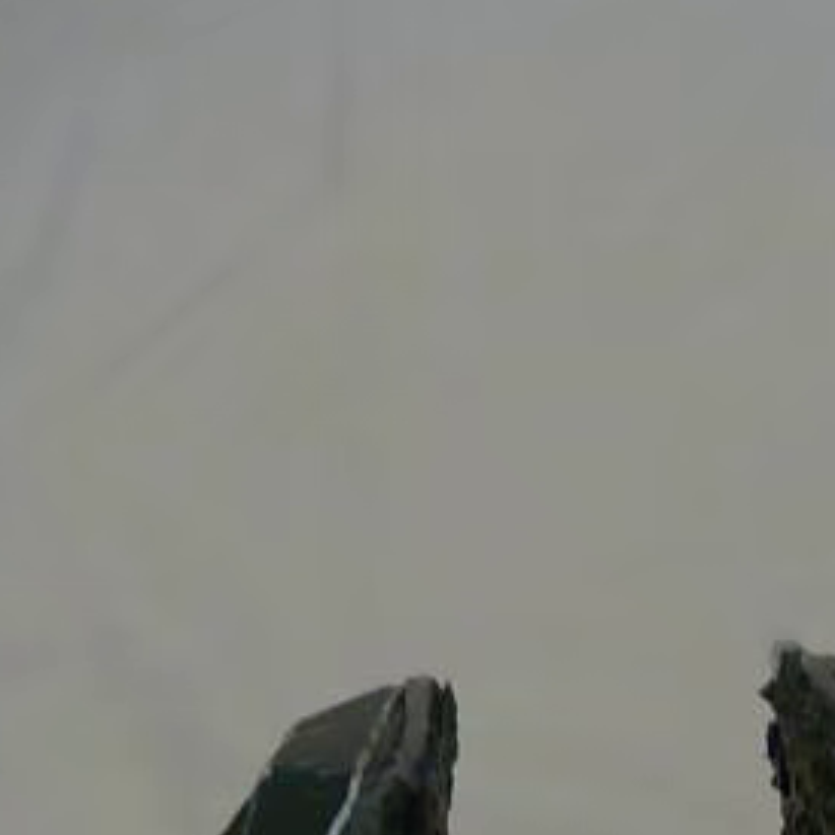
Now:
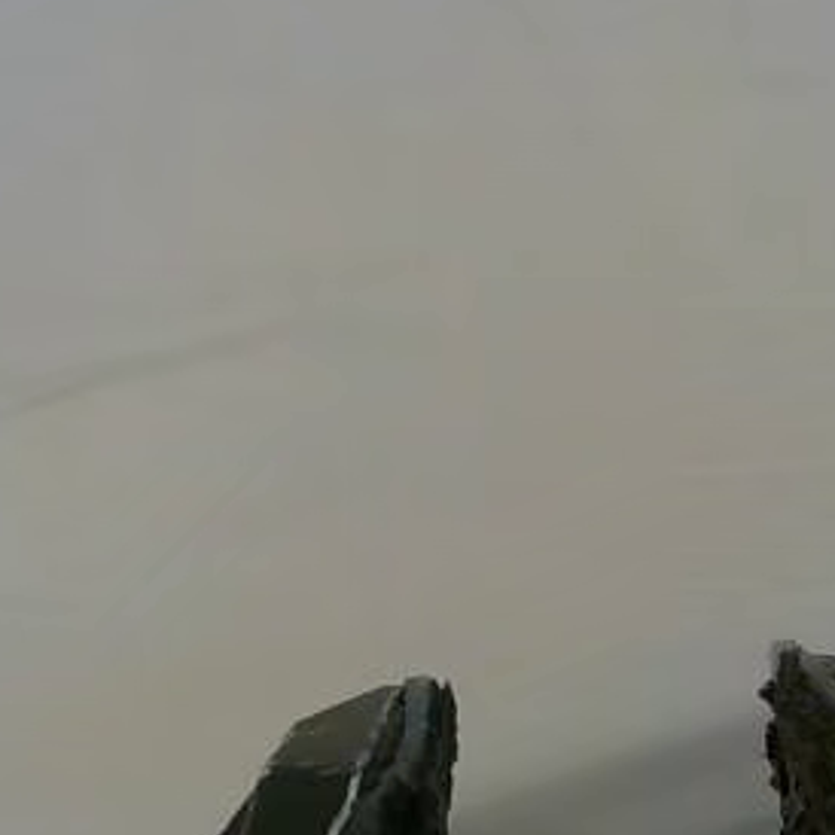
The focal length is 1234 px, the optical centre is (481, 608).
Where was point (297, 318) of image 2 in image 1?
out of view
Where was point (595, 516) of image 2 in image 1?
out of view
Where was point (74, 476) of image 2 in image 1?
out of view
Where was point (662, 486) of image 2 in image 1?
out of view
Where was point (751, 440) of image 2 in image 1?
out of view
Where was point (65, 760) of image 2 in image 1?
out of view
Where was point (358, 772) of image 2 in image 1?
on the gripper
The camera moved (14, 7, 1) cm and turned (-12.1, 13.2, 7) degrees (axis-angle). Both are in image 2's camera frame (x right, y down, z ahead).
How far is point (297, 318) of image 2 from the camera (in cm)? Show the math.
Match in image 1: out of view, so can't triangulate
Depth ~ 31.0 cm
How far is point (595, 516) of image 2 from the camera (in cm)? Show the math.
Match in image 1: out of view, so can't triangulate
Depth ~ 28.8 cm
